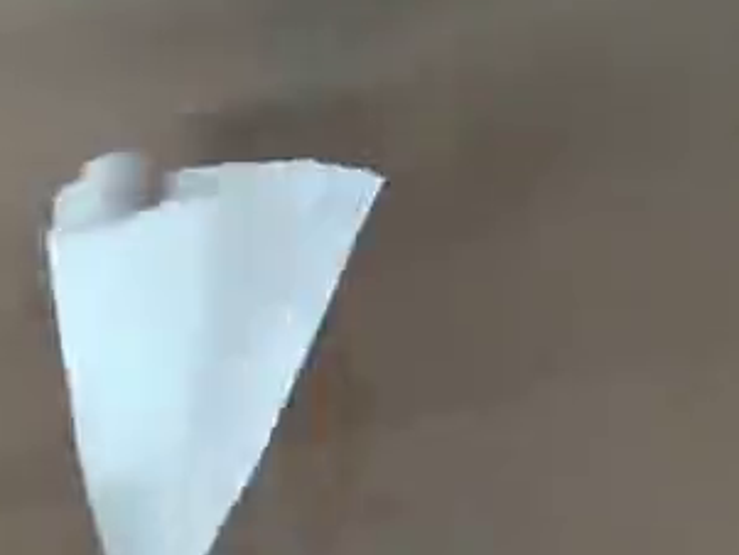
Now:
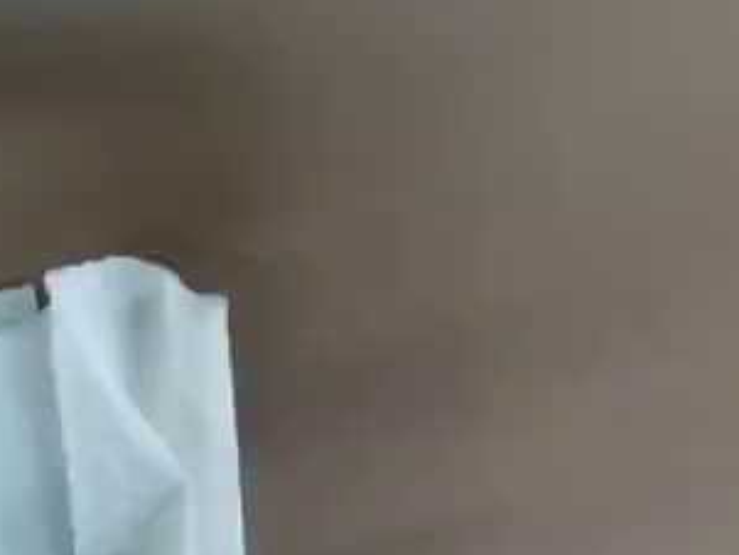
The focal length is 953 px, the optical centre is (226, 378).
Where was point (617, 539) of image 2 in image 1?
[609, 396]
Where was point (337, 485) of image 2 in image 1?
[449, 342]
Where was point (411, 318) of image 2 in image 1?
[496, 257]
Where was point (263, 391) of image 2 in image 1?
[415, 287]
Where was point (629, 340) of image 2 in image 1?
[619, 281]
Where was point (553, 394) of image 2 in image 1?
[573, 306]
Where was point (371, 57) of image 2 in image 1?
[486, 126]
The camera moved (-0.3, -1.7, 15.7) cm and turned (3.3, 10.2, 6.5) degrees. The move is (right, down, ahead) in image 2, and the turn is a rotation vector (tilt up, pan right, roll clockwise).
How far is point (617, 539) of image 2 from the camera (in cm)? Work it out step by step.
Match in image 1: (609, 396)
Lens distortion: small
With the camera's turn undone = (609, 396) rotated by (-3.3, -10.2, -6.5) degrees = (427, 417)
Parallax in x = 427 - 617 = -190 px
Pixels from centre = 427 - 226 = 201 px
Depth = (focal length * move right - pixels from centre * move ahead) / parallax = (953 * (-0.3) - 201 * 15.7) / (-190) = (-285.9 - 3155.7) / (-190) = -3441.6 / (-190) = 18.1 cm
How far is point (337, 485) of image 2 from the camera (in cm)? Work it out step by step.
Match in image 1: (449, 342)
Lens distortion: small
With the camera's turn undone = (449, 342) rotated by (-3.3, -10.2, -6.5) degrees = (273, 382)
Parallax in y = 382 - 485 = -103 px
Pixels from centre = 382 - 378 = 4 px
Depth = (focal length * move down - pixels from centre * move ahead) / parallax = (953 * (-1.7) - 4 * 15.7) / (-103) = (-1620.1 - 62.8) / (-103) = -1682.9 / (-103) = 16.3 cm
